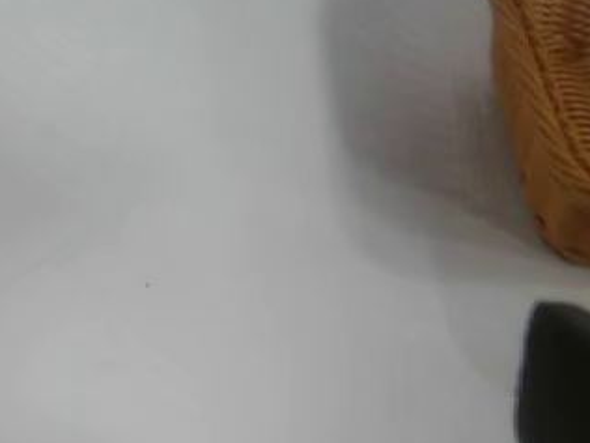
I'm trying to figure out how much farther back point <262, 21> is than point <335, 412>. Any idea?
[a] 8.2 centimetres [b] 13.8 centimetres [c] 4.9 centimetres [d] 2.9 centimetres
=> b
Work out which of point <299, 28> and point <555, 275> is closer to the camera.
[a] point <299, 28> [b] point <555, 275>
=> b
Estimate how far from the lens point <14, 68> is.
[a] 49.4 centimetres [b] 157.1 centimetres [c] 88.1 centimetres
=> a
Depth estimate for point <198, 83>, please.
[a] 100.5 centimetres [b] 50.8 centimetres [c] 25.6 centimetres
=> b
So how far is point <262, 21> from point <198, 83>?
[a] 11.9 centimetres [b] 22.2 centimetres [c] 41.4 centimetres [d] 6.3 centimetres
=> d
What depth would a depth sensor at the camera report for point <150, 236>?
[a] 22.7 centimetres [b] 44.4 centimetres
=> b
